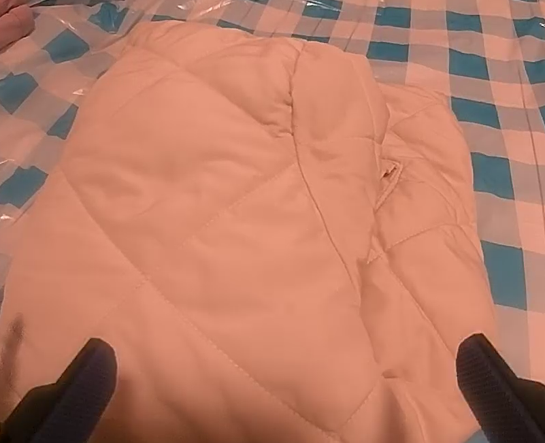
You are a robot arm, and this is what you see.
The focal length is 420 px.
In this photo, does the cream quilted coat at <244, 247> lie less than 10 centimetres from the point the shot was taken from? Return a boolean.
False
Am I right that point <337, 439> is closer to the camera than point <232, 67>, or not? Return a boolean.
True
Could you figure out which of point <437, 211> and point <67, 212> is farther away? Reply in plain English.
Out of point <437, 211> and point <67, 212>, the one further from the camera is point <437, 211>.
Kindly provide the distance between point <348, 85> and the cream quilted coat at <244, 247>. (in cm) Reply in plain English.
As the crow flies, point <348, 85> to the cream quilted coat at <244, 247> is 11.7 centimetres.
How far is point <354, 186> from point <337, 439> (cm)? Reply in plain English.
The straight-line distance between point <354, 186> and point <337, 439> is 12.0 centimetres.
Give an estimate of the distance between point <232, 67> and point <67, 212>. (in cm) Reply in plain English.
Straight-line distance, point <232, 67> to point <67, 212>: 12.0 centimetres.
Does the camera see point <354, 186> at a greater distance than point <188, 56>? Return a boolean.
False
Range to point <348, 85> (cm)? Reply in plain English.
Point <348, 85> has a depth from the camera of 22.9 centimetres.
